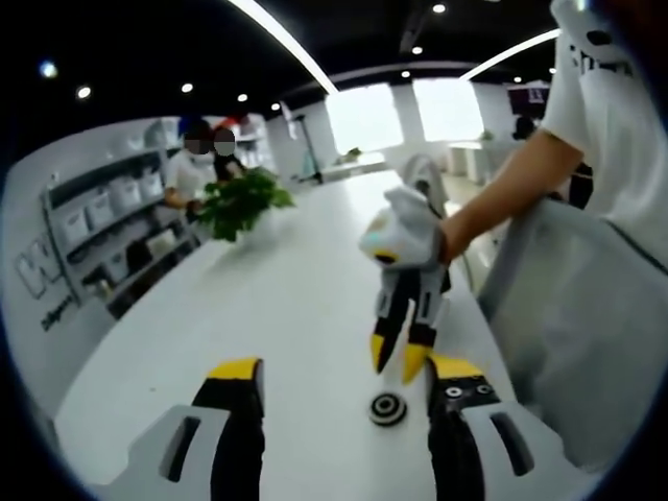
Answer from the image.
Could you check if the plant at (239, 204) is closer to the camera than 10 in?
no
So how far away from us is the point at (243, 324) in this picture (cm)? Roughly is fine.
41 cm
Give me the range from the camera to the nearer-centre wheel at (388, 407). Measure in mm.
191 mm
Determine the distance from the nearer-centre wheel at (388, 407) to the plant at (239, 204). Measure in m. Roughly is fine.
0.71 m
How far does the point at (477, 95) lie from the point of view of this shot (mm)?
3485 mm
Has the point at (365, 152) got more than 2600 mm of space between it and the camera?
yes
